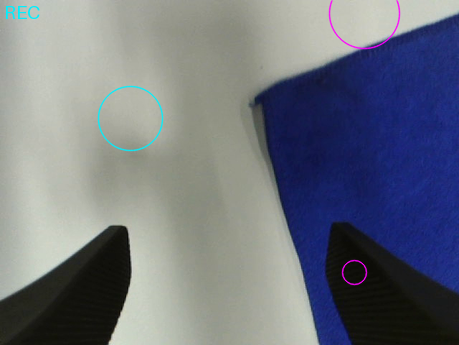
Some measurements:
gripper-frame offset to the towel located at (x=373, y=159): Right 8.0 centimeters, up 0.2 centimeters, forward 7.8 centimeters
